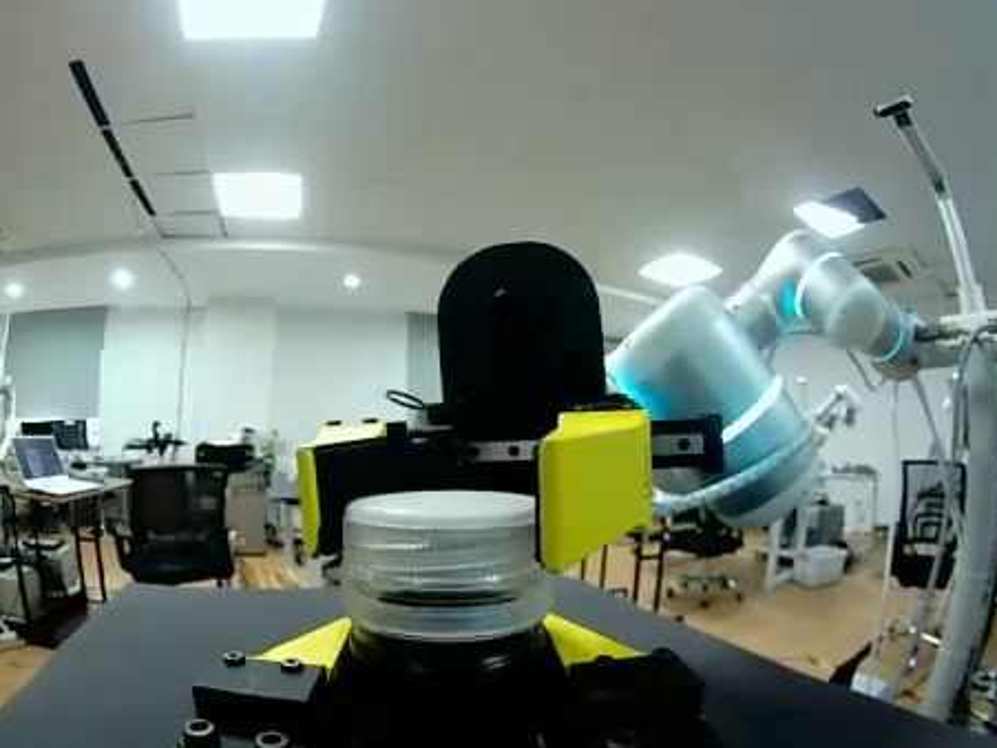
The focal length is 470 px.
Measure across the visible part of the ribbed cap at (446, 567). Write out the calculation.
True span ≈ 4.1 cm
Edge pixels: (343, 567), (542, 567)
Apparent span = 542 - 343 = 199 px
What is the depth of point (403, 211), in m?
2.391
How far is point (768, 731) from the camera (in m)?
0.231
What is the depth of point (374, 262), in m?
2.841
